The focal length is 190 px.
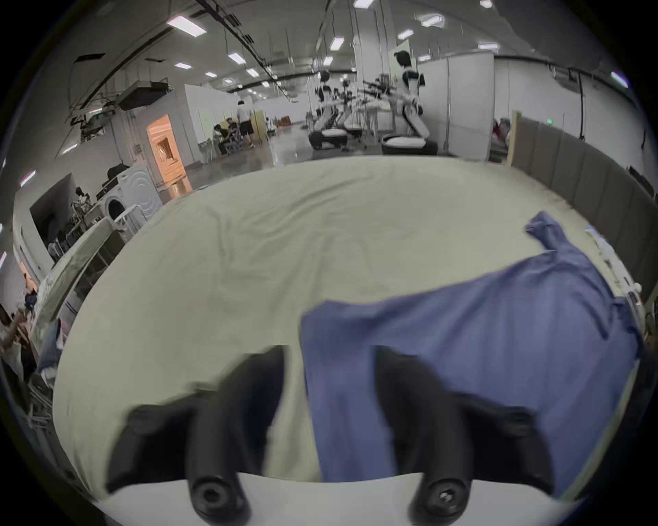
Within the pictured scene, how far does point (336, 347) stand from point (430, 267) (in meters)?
0.168

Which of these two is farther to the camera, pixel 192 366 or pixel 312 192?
pixel 312 192

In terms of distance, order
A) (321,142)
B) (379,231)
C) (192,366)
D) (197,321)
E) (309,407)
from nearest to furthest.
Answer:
(309,407), (192,366), (197,321), (379,231), (321,142)

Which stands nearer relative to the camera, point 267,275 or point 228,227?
point 267,275

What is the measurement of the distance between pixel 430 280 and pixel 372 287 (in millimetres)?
77

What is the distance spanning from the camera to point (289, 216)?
37.8 centimetres

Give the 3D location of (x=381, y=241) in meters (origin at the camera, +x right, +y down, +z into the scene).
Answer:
(0.080, -0.034, 0.290)

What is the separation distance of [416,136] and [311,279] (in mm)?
2679

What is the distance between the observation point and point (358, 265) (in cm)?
25.6

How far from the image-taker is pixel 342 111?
3810 mm

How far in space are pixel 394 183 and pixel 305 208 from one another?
254mm

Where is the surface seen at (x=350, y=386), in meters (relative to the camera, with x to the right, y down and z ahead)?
(0.017, 0.094, 0.130)

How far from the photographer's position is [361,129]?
12.816ft

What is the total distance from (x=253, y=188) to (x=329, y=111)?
3.391 meters

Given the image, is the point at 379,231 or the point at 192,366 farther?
the point at 379,231

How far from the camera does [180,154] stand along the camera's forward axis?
4752mm

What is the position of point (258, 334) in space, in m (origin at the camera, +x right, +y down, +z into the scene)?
(-0.075, 0.076, 0.192)

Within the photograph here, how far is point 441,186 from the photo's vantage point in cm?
45.2

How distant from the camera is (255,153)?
440.4cm

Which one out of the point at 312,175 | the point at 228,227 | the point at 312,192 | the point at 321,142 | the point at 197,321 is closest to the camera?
the point at 197,321

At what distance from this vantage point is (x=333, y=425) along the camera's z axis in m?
0.109

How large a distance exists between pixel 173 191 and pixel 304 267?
484.1 cm

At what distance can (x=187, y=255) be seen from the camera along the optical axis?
0.329 meters
